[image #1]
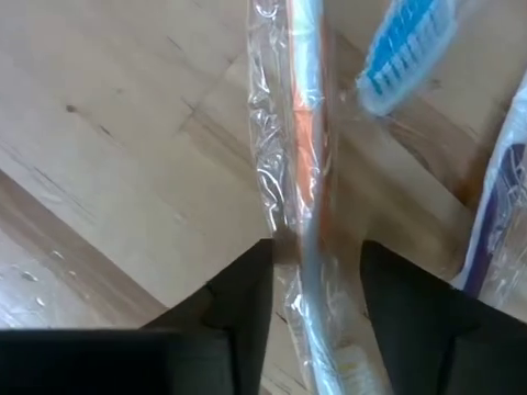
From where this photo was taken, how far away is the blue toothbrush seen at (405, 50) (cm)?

Close to 8.9 centimeters.

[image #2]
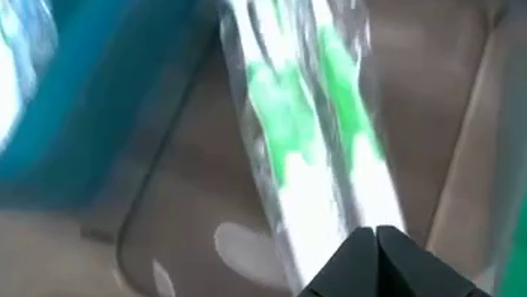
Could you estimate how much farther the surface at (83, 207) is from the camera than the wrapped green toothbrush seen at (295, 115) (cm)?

Around 4.7 centimeters, I think.

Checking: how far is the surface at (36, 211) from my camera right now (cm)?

That's 21.4 centimeters.

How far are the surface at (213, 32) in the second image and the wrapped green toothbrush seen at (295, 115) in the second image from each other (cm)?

Estimated: 8.2 centimeters.

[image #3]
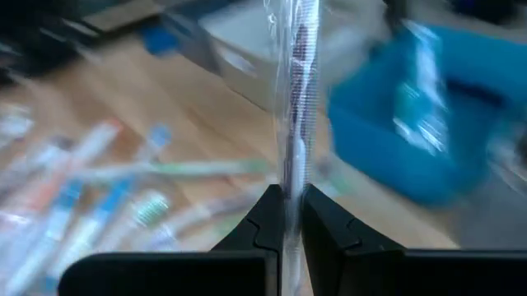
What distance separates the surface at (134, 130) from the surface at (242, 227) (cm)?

Somewhere around 31.1 centimeters.

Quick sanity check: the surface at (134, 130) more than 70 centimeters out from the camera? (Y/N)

N

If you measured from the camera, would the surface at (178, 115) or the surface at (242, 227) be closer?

I'd say the surface at (242, 227).

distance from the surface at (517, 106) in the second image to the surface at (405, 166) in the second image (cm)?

Somewhere around 5.4 centimeters.

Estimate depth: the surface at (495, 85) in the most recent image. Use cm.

Maybe 28.2 centimeters.

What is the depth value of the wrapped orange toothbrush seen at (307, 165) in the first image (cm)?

Close to 9.3 centimeters.

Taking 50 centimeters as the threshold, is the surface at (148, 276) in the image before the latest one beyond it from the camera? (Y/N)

N

